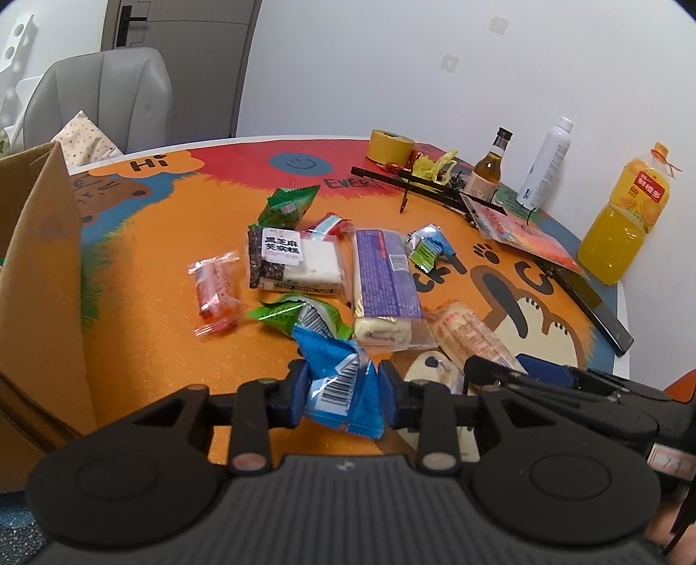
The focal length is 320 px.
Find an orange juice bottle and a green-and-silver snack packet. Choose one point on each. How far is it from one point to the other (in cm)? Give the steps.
Orange juice bottle: at (612, 242), depth ≈ 42.7 cm
Green-and-silver snack packet: at (293, 310), depth ≈ 19.4 cm
Gap in the image plane ≈ 52.1 cm
Depth gap = 42.7 − 19.4 = 23.3 cm
Distance = √(gap in the image plane² + depth gap²) = √(52.1² + 23.3²) = 57.1 cm
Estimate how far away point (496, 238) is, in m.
0.38
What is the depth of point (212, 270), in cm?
21.1
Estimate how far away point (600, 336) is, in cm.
32.3
